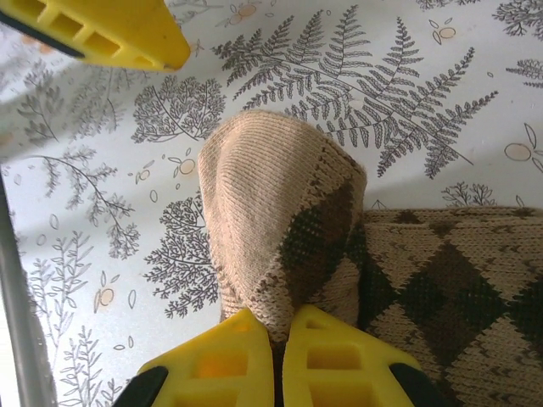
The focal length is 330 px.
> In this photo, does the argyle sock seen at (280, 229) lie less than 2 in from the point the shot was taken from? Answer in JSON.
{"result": false}
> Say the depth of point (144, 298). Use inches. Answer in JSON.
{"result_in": 5.7}
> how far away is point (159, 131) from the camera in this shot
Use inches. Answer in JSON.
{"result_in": 7.5}
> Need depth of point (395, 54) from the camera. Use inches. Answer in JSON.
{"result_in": 6.4}
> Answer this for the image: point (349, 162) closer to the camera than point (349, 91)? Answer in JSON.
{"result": true}
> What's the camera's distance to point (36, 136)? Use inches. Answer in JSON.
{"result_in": 8.9}
